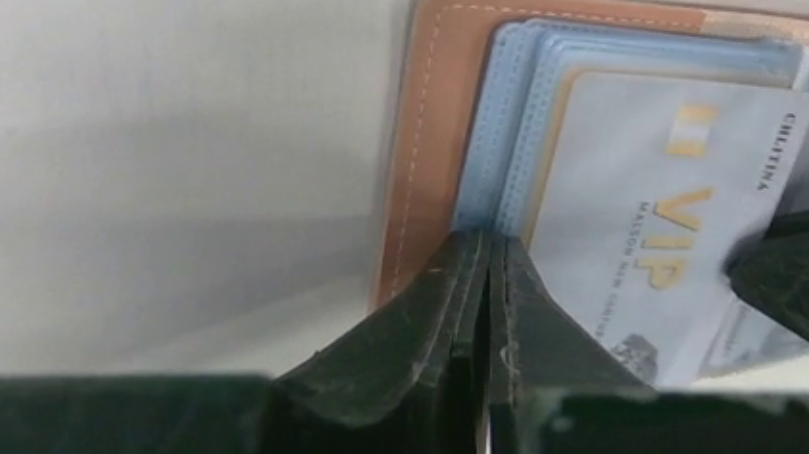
Taken left-right from the claw, the white VIP card @ <660, 202> is located 4 cm to the right.
